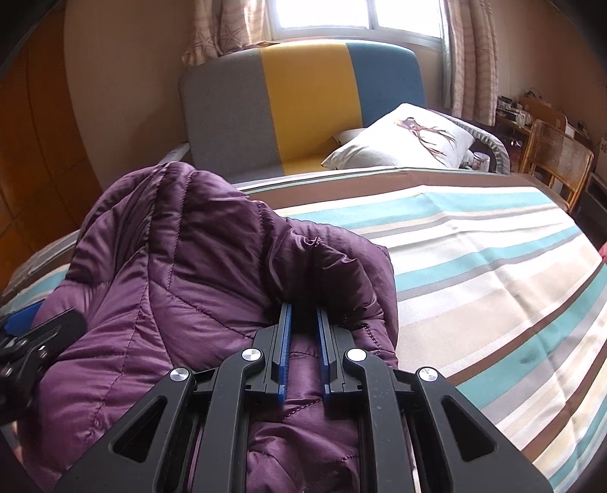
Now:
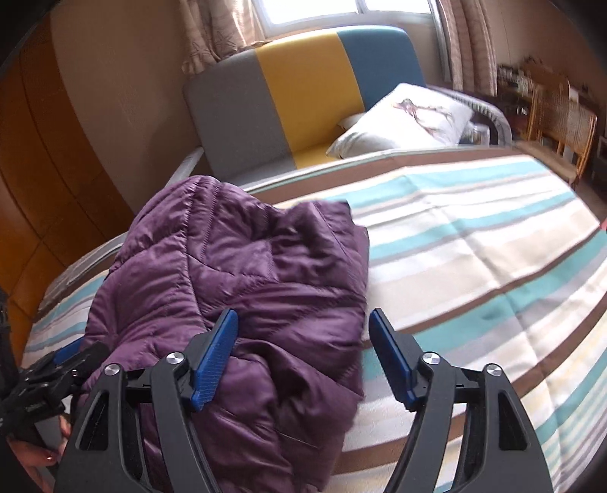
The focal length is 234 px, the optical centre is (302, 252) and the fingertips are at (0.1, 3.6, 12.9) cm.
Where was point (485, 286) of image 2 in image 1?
[520, 326]
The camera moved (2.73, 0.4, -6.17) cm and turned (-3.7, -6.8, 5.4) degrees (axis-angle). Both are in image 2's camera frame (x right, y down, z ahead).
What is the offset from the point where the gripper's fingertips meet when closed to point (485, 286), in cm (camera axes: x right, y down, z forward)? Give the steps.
Same point in image 1: (520, 326)
Lens distortion: too large to triangulate
Estimated depth ≈ 16.0 cm
Right of the camera ≈ 16.4 cm
Down from the camera ≈ 3.1 cm
From the fingertips = (right, down, depth) − fingertips = (16.4, 3.1, 16.0) − (0.1, 3.6, 12.9) = (16.3, -0.5, 3.1) cm
Would closing now pinch that exact spot? no
